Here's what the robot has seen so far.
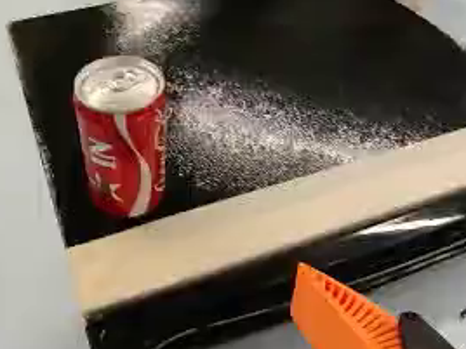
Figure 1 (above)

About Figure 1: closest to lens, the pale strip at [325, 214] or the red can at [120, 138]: red can
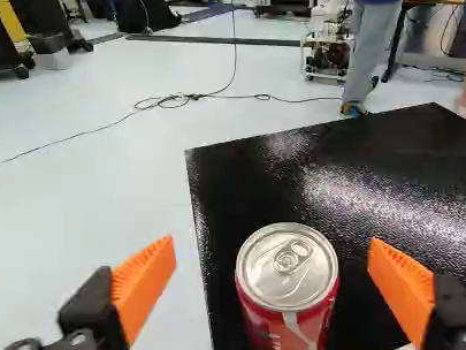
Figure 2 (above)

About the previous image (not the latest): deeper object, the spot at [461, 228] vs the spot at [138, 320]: spot at [461, 228]
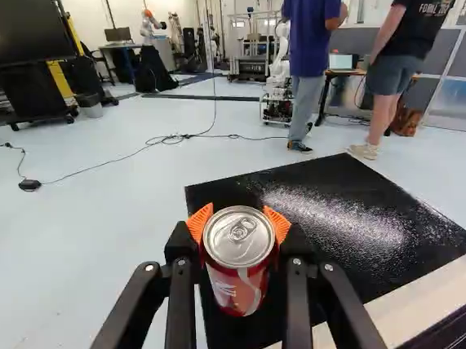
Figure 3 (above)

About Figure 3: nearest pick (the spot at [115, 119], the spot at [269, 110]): spot at [269, 110]
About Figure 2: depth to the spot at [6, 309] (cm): 118.0
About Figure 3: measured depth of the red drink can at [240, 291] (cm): 16.9
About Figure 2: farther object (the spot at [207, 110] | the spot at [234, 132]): spot at [207, 110]
